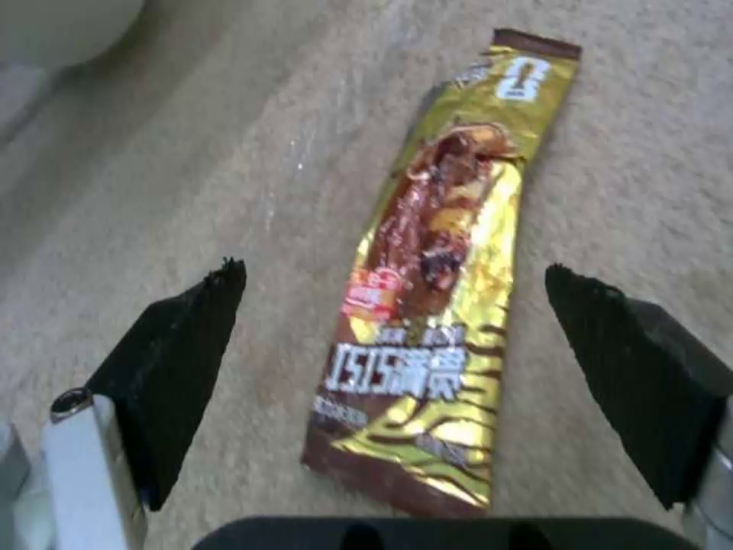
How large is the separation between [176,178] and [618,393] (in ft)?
0.882

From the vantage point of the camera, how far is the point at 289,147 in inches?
9.33

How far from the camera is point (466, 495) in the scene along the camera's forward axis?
0.131 meters

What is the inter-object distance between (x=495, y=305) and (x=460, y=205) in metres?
0.038

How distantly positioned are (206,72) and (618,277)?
306 millimetres

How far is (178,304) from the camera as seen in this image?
92 millimetres

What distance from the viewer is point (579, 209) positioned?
0.535ft

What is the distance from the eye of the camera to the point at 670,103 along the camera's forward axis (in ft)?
0.559

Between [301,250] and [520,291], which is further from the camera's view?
[301,250]

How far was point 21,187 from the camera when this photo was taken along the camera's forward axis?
0.320 m

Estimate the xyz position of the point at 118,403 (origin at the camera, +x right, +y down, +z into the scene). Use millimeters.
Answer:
(-46, 18, 68)

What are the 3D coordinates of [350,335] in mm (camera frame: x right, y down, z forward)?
(-8, 20, 165)

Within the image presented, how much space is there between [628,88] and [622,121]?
0.053 feet

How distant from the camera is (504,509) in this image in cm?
12.9

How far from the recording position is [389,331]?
6.32 inches

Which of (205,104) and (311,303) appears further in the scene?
(205,104)

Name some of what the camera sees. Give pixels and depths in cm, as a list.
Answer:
- wrapper (436, 291): 15.9 cm

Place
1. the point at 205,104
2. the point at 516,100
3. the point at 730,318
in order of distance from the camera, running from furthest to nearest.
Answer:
the point at 205,104 > the point at 516,100 > the point at 730,318
